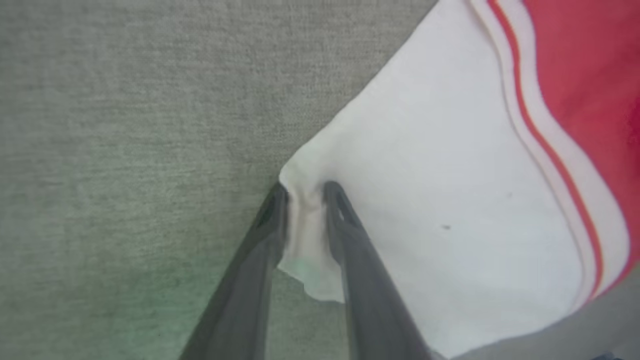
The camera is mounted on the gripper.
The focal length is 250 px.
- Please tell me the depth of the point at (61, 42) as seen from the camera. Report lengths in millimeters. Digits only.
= 72
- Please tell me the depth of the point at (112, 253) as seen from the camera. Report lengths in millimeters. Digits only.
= 84
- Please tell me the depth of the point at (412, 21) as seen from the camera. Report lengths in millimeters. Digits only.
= 90
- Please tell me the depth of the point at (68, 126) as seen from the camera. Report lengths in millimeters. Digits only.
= 75
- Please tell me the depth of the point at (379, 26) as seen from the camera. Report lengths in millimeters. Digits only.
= 88
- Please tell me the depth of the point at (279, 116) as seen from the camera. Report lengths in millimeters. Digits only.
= 86
